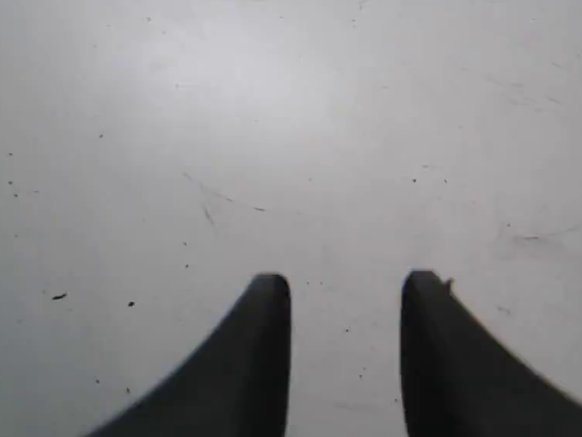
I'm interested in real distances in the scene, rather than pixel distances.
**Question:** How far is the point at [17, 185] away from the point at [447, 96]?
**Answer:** 6.3 inches

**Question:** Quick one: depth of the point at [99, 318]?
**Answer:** 9.4 inches

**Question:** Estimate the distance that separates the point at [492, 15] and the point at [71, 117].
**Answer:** 6.6 inches

